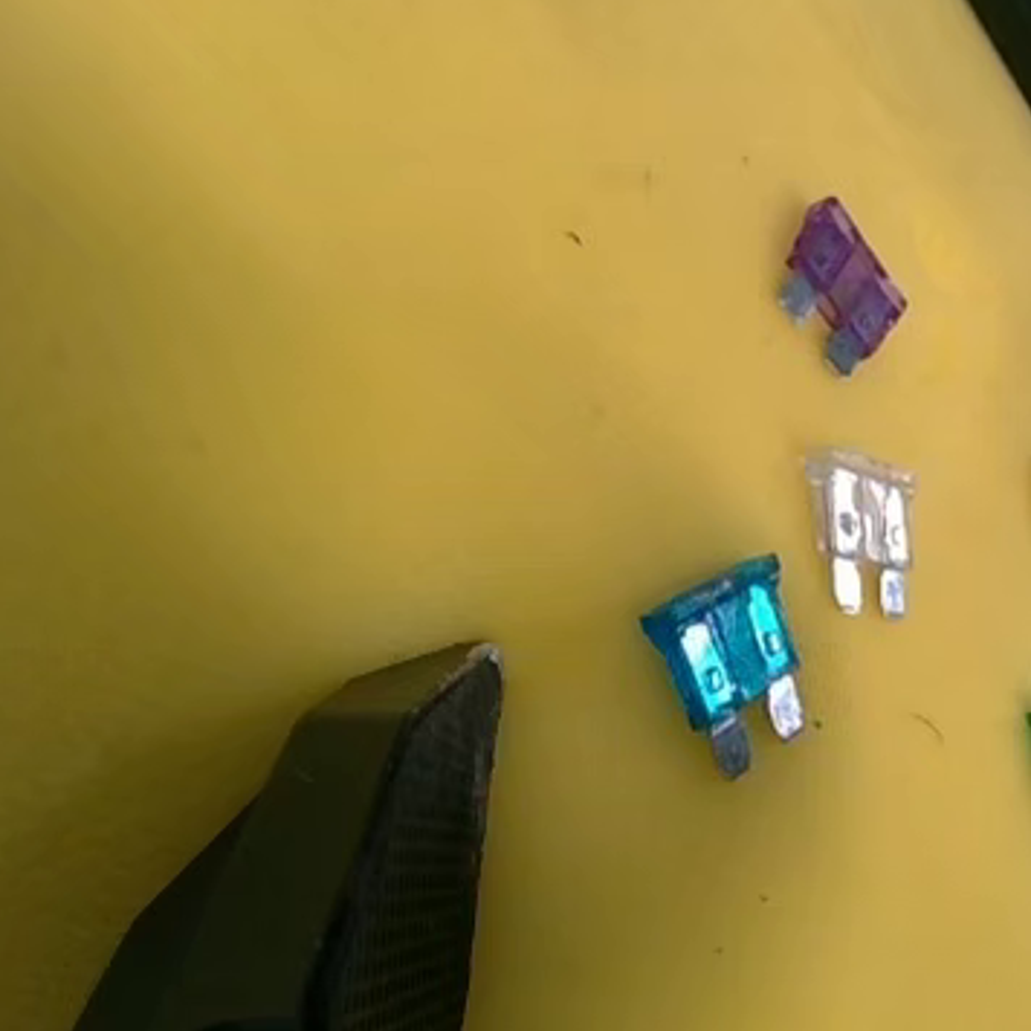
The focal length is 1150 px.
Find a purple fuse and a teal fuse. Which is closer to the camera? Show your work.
Purple fuse: pixel (835, 276), depth ≈ 14.8 cm
Teal fuse: pixel (719, 632), depth ≈ 11.2 cm
Comparison: 11.2 < 14.8
Closer: teal fuse
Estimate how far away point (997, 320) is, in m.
0.188
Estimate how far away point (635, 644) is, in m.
0.110
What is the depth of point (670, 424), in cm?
12.2
